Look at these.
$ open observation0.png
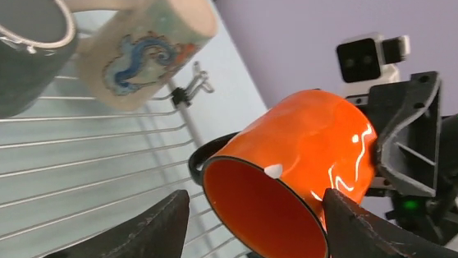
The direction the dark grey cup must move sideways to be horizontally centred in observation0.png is right.
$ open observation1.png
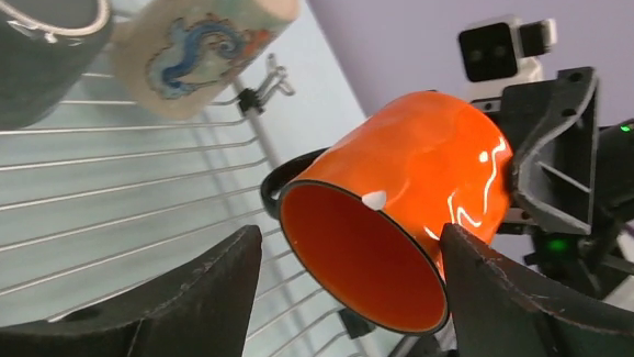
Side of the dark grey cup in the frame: left.
